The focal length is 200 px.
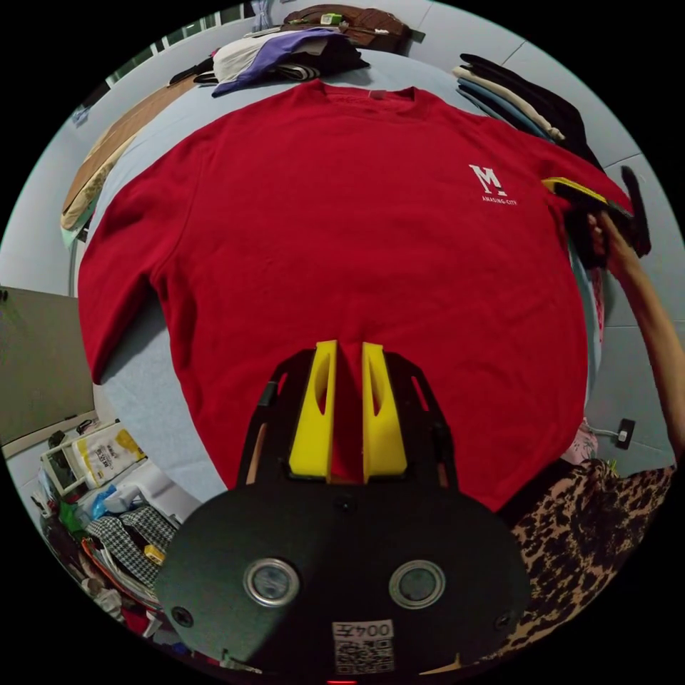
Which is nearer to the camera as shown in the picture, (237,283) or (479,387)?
(237,283)

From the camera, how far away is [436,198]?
0.173 m

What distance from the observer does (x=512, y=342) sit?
189 mm

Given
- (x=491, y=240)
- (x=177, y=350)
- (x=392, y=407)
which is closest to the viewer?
(x=392, y=407)

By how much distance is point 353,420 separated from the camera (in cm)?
17.0

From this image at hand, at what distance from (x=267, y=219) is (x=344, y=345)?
13.8cm

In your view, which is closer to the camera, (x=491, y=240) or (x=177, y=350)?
(x=177, y=350)

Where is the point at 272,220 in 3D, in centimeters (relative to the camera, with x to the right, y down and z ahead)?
(-6.7, -11.8, 15.6)

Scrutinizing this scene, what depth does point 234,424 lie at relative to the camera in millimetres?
158

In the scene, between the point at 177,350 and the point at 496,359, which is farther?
the point at 496,359

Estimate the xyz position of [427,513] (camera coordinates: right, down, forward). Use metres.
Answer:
(0.023, 0.046, 0.042)

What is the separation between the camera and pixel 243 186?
14.9cm

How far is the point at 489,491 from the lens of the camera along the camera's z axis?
0.197m

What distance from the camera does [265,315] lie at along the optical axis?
0.160 meters

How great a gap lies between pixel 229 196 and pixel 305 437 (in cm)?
22.7

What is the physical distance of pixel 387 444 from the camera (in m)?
0.069

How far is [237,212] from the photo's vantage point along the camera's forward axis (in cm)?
15.0

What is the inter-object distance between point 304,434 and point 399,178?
251mm

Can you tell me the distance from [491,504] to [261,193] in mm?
485

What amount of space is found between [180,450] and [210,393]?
0.092 metres

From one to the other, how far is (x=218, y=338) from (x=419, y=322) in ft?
0.588

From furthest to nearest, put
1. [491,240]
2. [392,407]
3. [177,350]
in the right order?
[491,240] > [177,350] > [392,407]

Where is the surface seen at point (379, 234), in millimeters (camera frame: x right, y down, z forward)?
(31, -106, 168)
